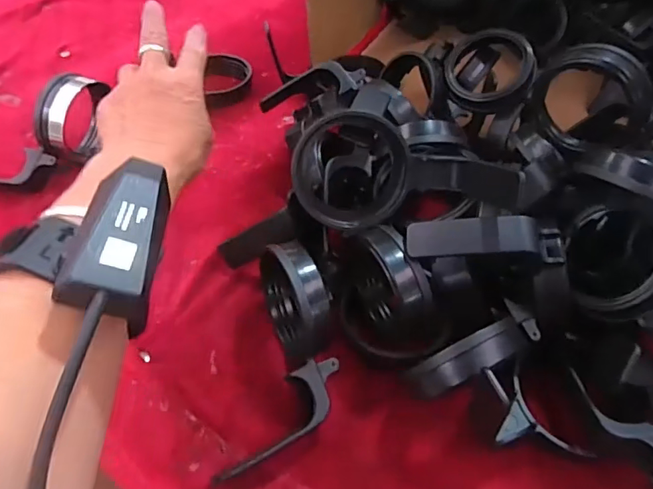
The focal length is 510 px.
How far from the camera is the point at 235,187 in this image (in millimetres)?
429

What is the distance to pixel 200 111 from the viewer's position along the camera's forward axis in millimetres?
346

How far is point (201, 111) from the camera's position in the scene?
34.7cm

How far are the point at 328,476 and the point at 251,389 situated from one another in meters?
0.068

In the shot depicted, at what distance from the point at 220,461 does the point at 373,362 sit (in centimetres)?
10.1

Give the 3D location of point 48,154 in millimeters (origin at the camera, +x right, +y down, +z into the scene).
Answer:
(-219, -72, 410)

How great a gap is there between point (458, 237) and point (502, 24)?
386 millimetres

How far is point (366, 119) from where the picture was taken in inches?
11.66

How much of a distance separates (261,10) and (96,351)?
0.547 m

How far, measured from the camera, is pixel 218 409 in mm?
309

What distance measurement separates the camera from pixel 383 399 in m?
0.310

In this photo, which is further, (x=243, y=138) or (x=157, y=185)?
(x=243, y=138)

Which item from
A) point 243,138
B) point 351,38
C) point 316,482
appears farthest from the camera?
point 351,38

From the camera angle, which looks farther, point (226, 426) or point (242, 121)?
point (242, 121)

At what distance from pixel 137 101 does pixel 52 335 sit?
0.178m

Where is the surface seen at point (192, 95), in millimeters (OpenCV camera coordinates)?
(-91, -102, 343)

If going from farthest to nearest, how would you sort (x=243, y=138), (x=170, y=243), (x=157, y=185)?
(x=243, y=138) > (x=170, y=243) > (x=157, y=185)

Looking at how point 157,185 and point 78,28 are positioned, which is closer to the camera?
point 157,185

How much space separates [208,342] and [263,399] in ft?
0.167

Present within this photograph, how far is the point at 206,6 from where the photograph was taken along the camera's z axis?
644mm

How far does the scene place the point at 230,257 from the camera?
1.217ft

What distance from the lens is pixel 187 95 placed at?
33.9cm

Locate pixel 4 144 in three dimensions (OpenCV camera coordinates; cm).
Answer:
(-28.9, -9.1, 46.7)
